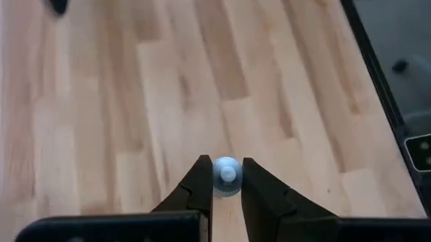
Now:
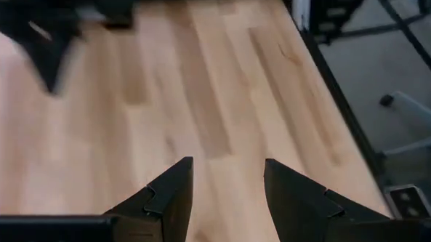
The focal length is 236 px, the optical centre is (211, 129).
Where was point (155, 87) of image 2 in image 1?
[167, 23]
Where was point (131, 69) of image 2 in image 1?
[141, 2]
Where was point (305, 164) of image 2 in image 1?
[322, 110]
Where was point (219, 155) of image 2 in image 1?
[234, 97]
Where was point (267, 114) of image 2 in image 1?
[287, 57]
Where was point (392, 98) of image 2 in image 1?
[407, 64]
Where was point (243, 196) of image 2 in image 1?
[258, 139]
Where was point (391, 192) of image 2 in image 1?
[407, 142]
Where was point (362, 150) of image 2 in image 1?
[383, 100]
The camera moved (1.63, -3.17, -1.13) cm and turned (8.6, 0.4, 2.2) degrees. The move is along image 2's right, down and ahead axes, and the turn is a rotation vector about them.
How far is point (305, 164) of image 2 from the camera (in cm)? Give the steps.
Match in image 1: (322, 110)
Lens distortion: small
Without the rotation = (322, 110) rotated by (-8.6, -0.4, -2.2) degrees = (320, 141)
Parallax in y = 141 - 164 = -23 px
Pixels from centre = 141 - 129 = 12 px
Depth = (focal length × move down - pixels from centre × move ahead) / parallax = (236 × (-3.17) - 12 × (-1.13)) / (-23) = (-748.12 - (-13.56)) / (-23) = -734.56 / (-23) = 31.9 cm
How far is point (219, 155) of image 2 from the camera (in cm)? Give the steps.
Match in image 1: (234, 97)
Lens distortion: small
Without the rotation = (234, 97) rotated by (-8.6, -0.4, -2.2) degrees = (232, 132)
Parallax in y = 132 - 155 = -23 px
Pixels from centre = 132 - 129 = 3 px
Depth = (focal length × move down - pixels from centre × move ahead) / parallax = (236 × (-3.17) - 3 × (-1.13)) / (-23) = (-748.12 - (-3.39)) / (-23) = -744.73 / (-23) = 32.4 cm
